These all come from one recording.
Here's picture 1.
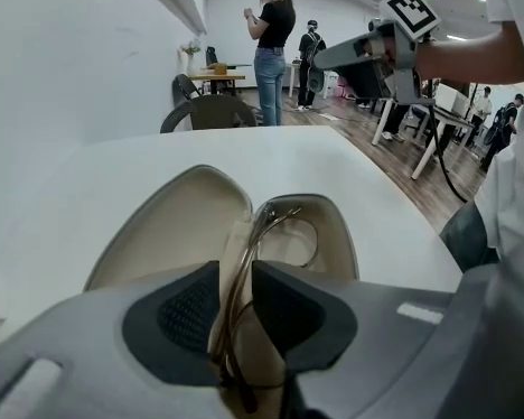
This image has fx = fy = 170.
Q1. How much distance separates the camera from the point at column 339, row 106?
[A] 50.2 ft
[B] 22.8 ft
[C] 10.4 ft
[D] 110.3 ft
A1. [C]

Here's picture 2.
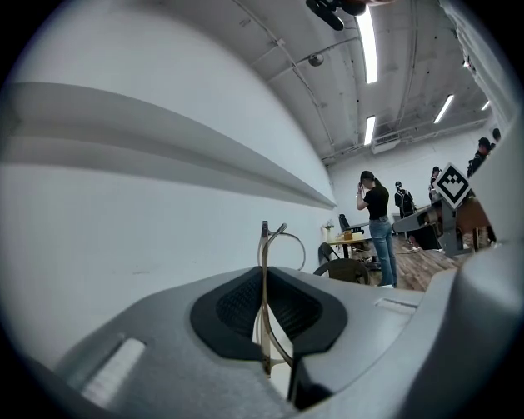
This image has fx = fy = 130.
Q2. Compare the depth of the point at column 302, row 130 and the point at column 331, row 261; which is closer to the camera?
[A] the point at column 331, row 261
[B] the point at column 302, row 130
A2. [A]

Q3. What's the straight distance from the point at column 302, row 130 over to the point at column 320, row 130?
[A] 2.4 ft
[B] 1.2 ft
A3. [A]

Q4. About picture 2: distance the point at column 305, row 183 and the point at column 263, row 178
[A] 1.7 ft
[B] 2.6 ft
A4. [A]

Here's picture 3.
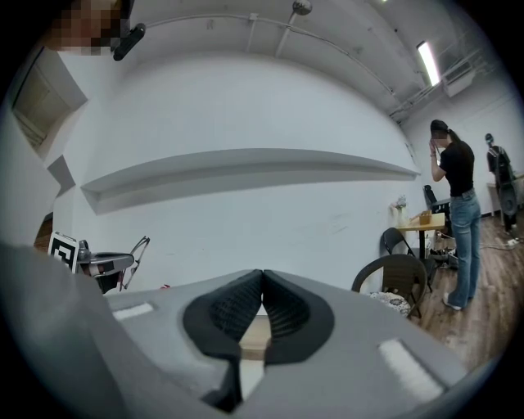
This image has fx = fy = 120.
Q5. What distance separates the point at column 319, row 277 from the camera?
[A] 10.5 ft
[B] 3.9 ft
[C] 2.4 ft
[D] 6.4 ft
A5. [C]

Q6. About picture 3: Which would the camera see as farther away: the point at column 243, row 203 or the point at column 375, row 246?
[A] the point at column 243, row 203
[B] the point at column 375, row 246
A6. [B]

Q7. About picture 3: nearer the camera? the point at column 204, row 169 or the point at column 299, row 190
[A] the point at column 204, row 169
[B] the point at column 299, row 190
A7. [A]

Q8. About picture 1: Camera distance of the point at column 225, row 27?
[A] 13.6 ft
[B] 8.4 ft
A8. [B]

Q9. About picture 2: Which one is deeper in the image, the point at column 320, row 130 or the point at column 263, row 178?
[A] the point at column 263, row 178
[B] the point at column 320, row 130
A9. [B]

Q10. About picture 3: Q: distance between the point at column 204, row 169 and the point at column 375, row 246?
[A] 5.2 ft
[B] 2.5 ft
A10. [A]

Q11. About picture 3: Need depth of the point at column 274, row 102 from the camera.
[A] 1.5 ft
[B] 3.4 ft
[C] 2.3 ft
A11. [C]

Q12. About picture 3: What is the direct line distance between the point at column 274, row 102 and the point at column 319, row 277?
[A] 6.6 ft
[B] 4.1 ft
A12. [B]

